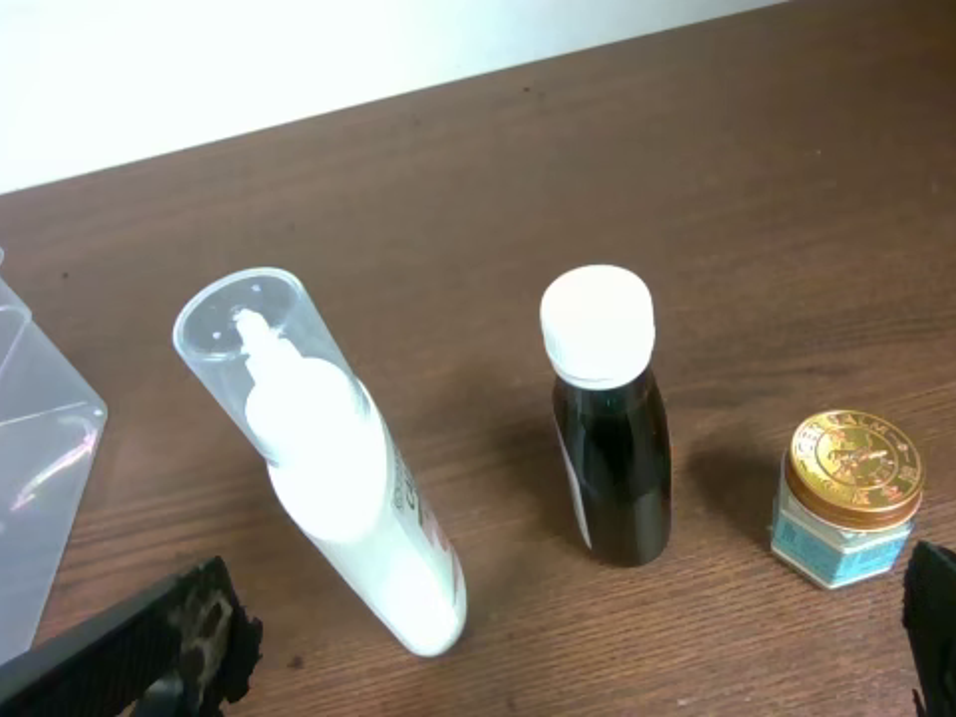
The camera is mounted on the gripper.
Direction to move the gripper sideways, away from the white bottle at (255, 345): right.
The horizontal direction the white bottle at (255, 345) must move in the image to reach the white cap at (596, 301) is right.
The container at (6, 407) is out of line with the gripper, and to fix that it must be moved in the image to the right.
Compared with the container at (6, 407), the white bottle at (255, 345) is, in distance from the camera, closer.
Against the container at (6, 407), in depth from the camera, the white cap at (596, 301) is closer.
